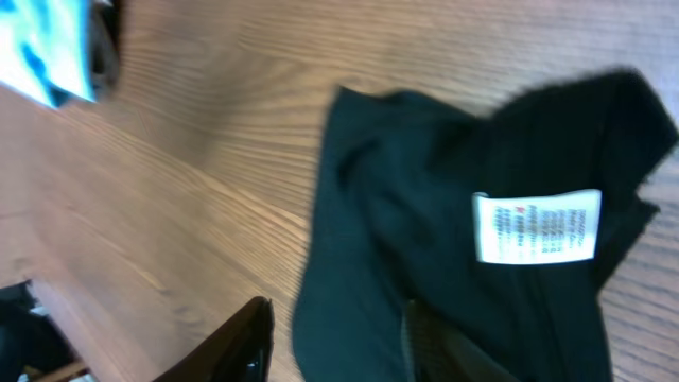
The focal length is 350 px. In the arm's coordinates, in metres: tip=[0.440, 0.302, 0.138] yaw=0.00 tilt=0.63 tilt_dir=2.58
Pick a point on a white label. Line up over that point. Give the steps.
White label: at (536, 225)
Spot straight below the gripper: (455, 226)
Error right in the image ≈ 0.044 m
Error up in the image ≈ 0.007 m
Image right, in the arm's axes = (cos(yaw), sin(yaw)) = (cos(0.00), sin(0.00)) = (1.000, 0.000)
Image up, in the arm's axes = (-sin(yaw), cos(yaw)) = (0.000, 1.000)
Move = error right * image right + error up * image up = 0.044 * (1.000, 0.000) + 0.007 * (0.000, 1.000) = (0.044, 0.007) m
Goal = tip + move = (0.440, 0.302) + (0.044, 0.007) = (0.484, 0.309) m
Distance to move = sqrt(0.044^2 + 0.007^2) = 0.045 m
Lined up before moving (within 0.02 m)? 0.045 >= 0.02, so no
